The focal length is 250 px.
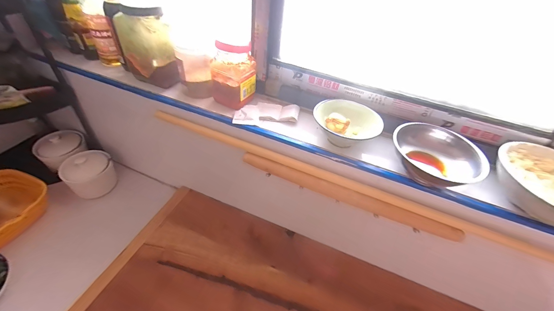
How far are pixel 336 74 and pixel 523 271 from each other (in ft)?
2.303

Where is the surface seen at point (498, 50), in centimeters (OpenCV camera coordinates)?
(43.7, -20.8, 49.3)

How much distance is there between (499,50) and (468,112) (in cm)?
15.2

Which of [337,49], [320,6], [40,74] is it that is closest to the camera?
[320,6]

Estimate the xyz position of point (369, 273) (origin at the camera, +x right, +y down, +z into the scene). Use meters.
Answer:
(0.229, 0.293, 0.616)

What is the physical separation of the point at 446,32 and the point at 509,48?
114 millimetres

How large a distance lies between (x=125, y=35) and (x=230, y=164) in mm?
599

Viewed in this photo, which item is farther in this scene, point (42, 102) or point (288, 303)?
point (42, 102)

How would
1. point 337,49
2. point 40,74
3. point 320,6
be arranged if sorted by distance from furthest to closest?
point 40,74 > point 337,49 > point 320,6

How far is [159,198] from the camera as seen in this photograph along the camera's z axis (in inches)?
32.93

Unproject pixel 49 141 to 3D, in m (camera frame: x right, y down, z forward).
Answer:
(-0.686, -0.041, 0.753)

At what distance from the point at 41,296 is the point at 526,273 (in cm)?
125.4

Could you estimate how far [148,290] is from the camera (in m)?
0.550

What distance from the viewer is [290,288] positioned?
0.587 meters

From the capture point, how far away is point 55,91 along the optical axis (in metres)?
0.657

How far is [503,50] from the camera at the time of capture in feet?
1.602

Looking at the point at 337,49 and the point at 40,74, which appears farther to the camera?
the point at 40,74

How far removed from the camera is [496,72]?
504 millimetres

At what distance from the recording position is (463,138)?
438 mm

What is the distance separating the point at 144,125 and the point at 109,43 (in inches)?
12.90

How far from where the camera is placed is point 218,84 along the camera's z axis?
0.529m

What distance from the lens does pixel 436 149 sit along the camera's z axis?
46.2 centimetres
